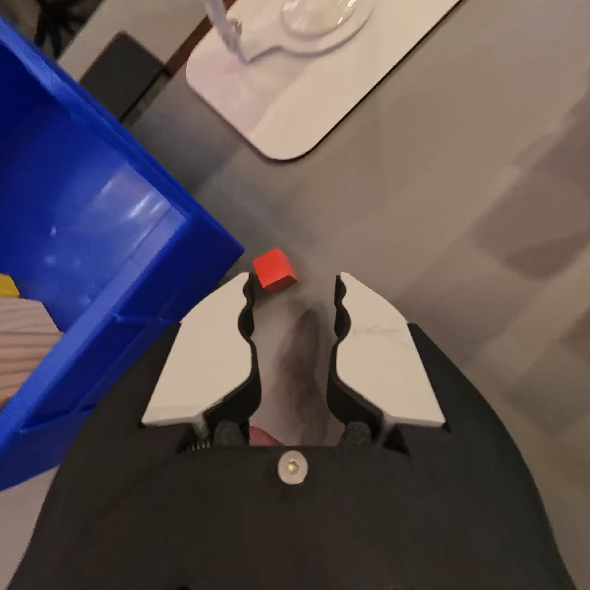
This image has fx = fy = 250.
Query: Where along the depth axis is the point at (453,406), counting from the camera?
Result: 2.5 inches
Query: Which lies at a shorter distance from the camera: the point at (216,60) or the point at (579,524)?
Result: the point at (579,524)
Query: What depth would a depth sensor at the camera report for the point at (188,276)?
Result: 5.4 inches
Query: How much distance separates the camera from the point at (287,289)?
Result: 6.9 inches
Query: From this vantage point, how far off is the point at (376,143)?
Result: 6.9 inches
Query: distance camera the point at (563,509)
Result: 4.7 inches
